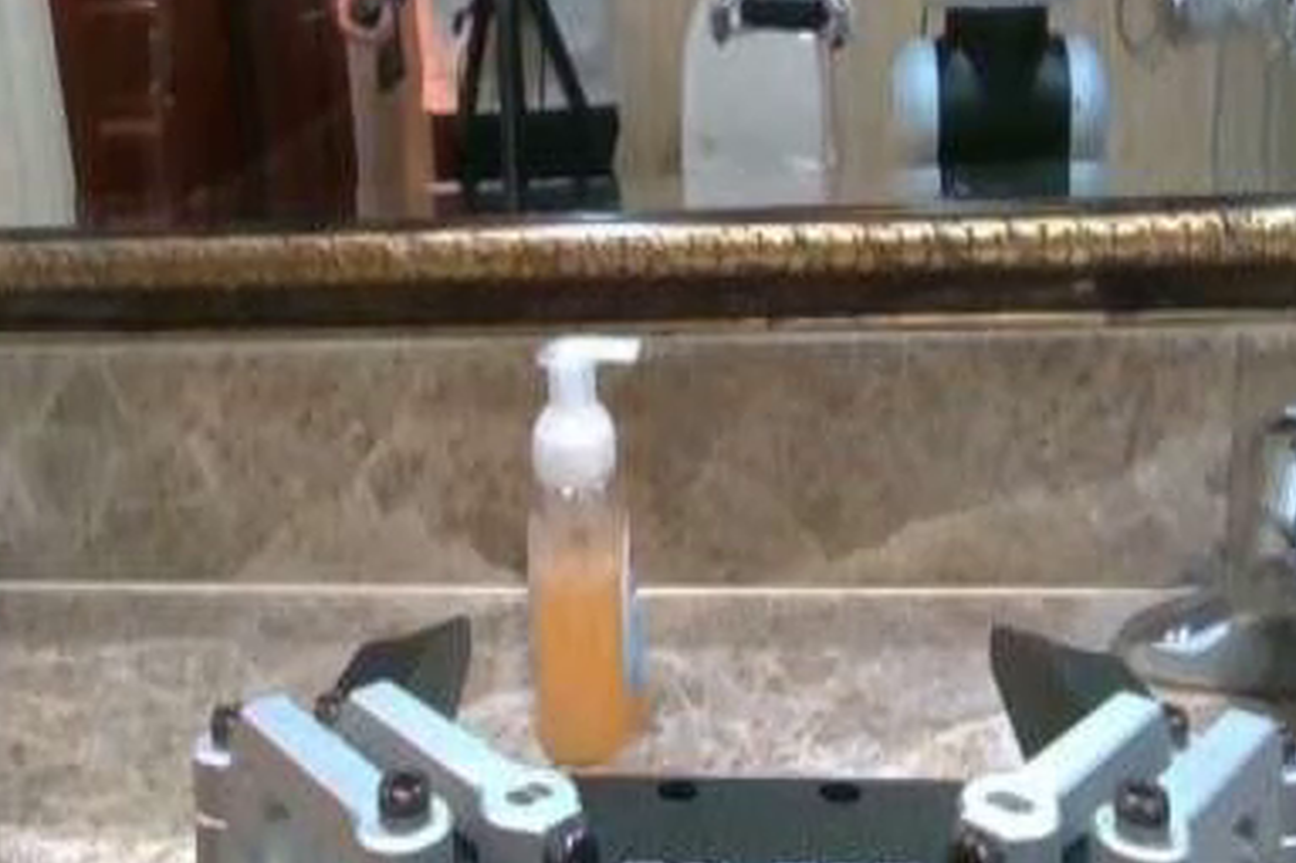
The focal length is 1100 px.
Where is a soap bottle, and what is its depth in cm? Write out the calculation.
Pixel: (583, 631)
Edge pixels: (528, 554), (626, 552)
Span in the image = sqrt((626 - 528)^2 + (554 - 552)^2) = 98 px
True span ≈ 4.7 cm
Distance = focal length * true span / span in the image = 1100 * 4.7 / 98 = 52.8 cm
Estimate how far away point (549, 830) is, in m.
0.122
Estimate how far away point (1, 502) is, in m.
0.665
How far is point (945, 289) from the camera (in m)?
0.592
